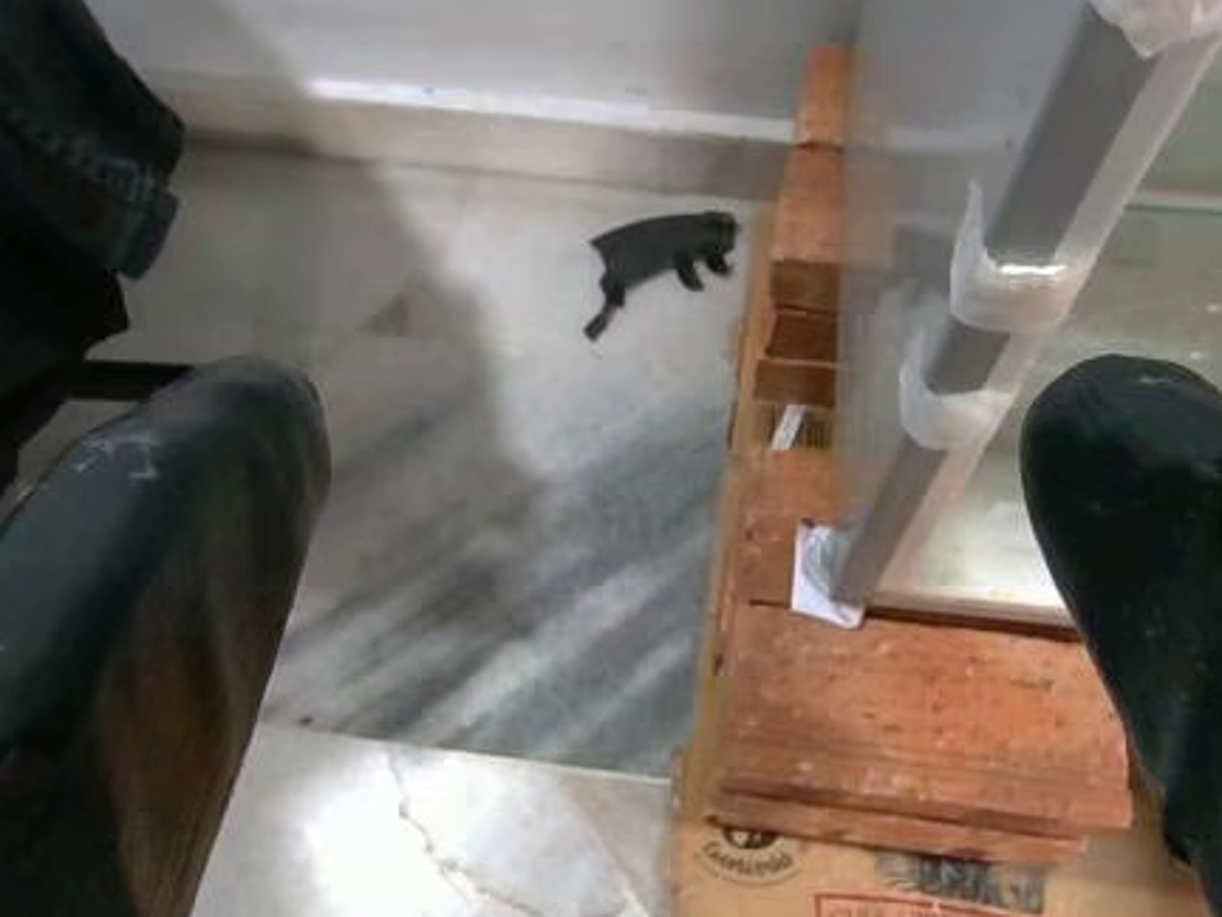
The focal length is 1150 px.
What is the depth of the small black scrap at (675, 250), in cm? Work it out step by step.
Actual size ≈ 12.8 cm
Endpoints: (601, 286), (736, 222)
Size in pixels = √((736 − 601)² + (286 − 222)²) = 149 px
Distance = focal length × actual size / size in pixels = 1150 × 12.8 / 149 = 98.8 cm
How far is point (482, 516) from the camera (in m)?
0.866
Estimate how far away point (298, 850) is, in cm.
76.1
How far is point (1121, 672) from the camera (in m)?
0.084
